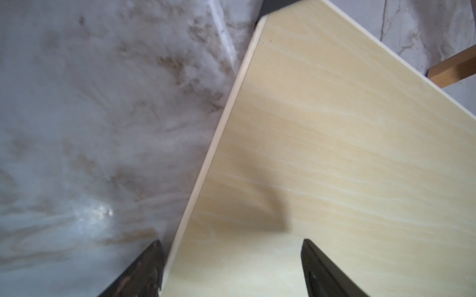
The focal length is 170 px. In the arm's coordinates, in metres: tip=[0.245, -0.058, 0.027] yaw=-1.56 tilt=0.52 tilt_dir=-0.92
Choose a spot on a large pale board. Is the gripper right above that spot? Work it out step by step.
Large pale board: pixel (344, 156)
Spot straight below the gripper: (233, 243)
Gap right in the picture ≈ 0.076 m
Gap up in the picture ≈ 0.044 m
Picture right, in the arm's axes = (cos(yaw), sin(yaw)) = (cos(-1.56), sin(-1.56)) = (0.011, -1.000)
Picture up, in the arm's axes = (-sin(yaw), cos(yaw)) = (1.000, 0.011)
Move = gap right * picture right + gap up * picture up = 0.076 * (0.011, -1.000) + 0.044 * (1.000, 0.011) = (0.045, -0.076) m
Goal = tip + move = (0.245, -0.058) + (0.045, -0.076) = (0.290, -0.134) m
Length of the move = sqrt(0.045^2 + (-0.076)^2) = 0.088 m
Lined up (within 0.02 m)? 0.088 >= 0.02, so no
